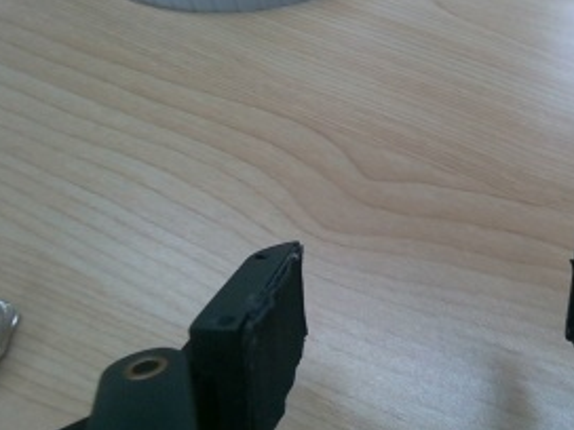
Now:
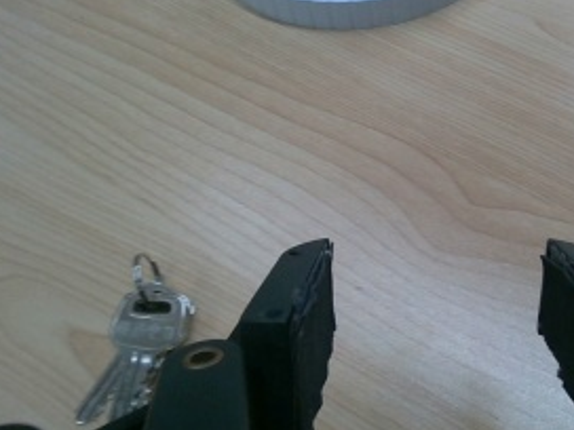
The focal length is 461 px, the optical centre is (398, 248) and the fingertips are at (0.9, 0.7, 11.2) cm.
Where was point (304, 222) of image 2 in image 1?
[170, 209]
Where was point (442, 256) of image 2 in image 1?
[332, 235]
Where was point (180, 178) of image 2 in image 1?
[19, 169]
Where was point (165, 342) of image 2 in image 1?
out of view
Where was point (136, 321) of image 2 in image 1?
out of view
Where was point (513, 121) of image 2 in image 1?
[412, 93]
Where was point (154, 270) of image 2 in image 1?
out of view
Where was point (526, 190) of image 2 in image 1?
[427, 161]
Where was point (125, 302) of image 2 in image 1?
out of view
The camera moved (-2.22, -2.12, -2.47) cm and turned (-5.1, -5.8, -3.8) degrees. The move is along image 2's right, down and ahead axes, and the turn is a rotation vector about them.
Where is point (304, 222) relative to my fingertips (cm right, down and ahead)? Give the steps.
Match in image 1: (170, 209)
Lens distortion: small
Without the rotation = (170, 209) rotated by (5.1, 5.8, 3.8) degrees = (227, 157)
Parallax in x = 227 - 304 = -77 px
Pixels from centre = 227 - 398 = -171 px
Depth = (focal length * move right - pixels from centre * move ahead) / parallax = (461 * (-2.22) - (-171) * (-2.47)) / (-77) = (-1023.42 - 422.37) / (-77) = -1445.79 / (-77) = 18.8 cm
Right of the camera = (x - centre x) * depth / focal length = (304 - 398) * 18.8 / 461 = -3.8 cm
Down from the camera = (y - centre y) * depth / focal length = (222 - 248) * 18.8 / 461 = -1.1 cm
From the fingertips = (right, down, depth) - fingertips = (-3.8, -1.1, 18.8) - (0.9, 0.7, 11.2) = (-4.7, -1.8, 7.6) cm
Between the fingers? no
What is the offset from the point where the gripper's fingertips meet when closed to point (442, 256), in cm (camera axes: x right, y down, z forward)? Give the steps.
Match in image 1: (332, 235)
Lens distortion: small
Without the rotation = (332, 235) rotated by (5.1, 5.8, 3.8) degrees = (381, 191)
Parallax in y = 191 - 256 = -65 px
Pixels from centre = 191 - 248 = -57 px
Depth = (focal length * move down - pixels from centre * move ahead) / parallax = (461 * (-2.12) - (-57) * (-2.47)) / (-65) = (-977.32 - 140.79) / (-65) = -1118.11 / (-65) = 17.2 cm
Right of the camera = (x - centre x) * depth / focal length = (442 - 398) * 17.2 / 461 = 1.6 cm
Down from the camera = (y - centre y) * depth / focal length = (256 - 248) * 17.2 / 461 = 0.3 cm
From the fingertips = (right, down, depth) - fingertips = (1.6, 0.3, 17.2) - (0.9, 0.7, 11.2) = (0.7, -0.4, 6.0) cm
Between the fingers? no
